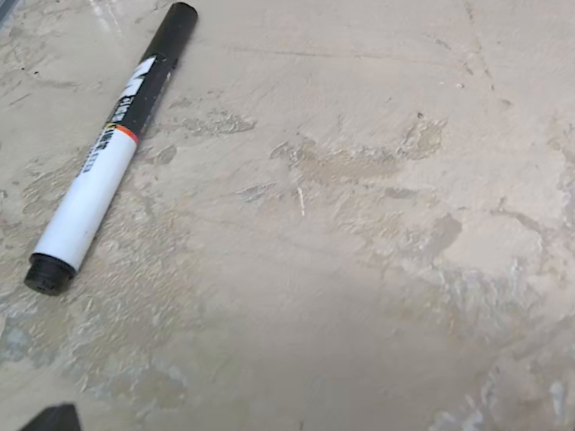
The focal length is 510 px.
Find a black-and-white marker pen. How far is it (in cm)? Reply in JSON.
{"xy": [114, 146], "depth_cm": 20.7}
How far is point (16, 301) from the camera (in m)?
0.19
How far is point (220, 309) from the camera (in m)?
0.18
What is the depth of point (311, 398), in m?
0.16
